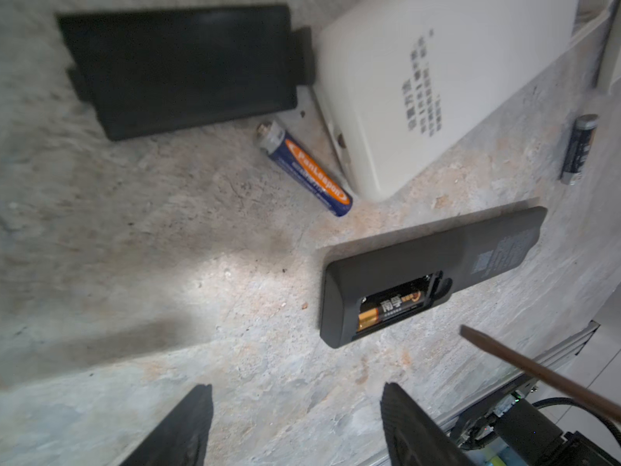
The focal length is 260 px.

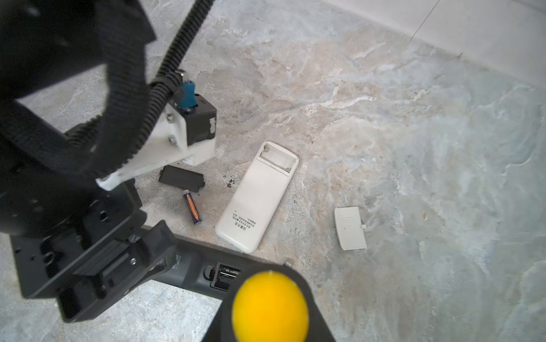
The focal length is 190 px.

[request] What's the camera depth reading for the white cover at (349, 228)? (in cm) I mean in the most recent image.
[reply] 24.5 centimeters.
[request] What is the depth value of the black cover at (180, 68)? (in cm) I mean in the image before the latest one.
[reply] 6.6 centimeters.
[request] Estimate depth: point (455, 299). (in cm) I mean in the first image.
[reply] 19.8 centimeters.
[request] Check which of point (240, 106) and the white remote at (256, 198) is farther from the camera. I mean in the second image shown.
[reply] Point (240, 106).
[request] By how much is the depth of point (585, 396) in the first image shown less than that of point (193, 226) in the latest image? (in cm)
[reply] 15.1 centimeters.
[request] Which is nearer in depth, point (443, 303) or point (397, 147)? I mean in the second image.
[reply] Point (443, 303).
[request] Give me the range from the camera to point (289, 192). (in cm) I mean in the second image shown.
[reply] 25.7 centimeters.
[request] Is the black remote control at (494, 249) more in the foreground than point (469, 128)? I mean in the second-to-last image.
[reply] No.
